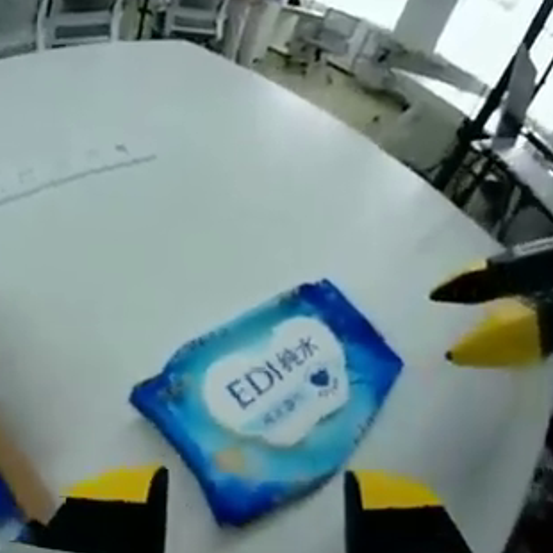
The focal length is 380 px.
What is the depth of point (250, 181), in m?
0.461
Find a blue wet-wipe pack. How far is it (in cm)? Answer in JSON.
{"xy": [266, 402], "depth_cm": 23.1}
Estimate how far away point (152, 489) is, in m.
0.081
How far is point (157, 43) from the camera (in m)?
0.837
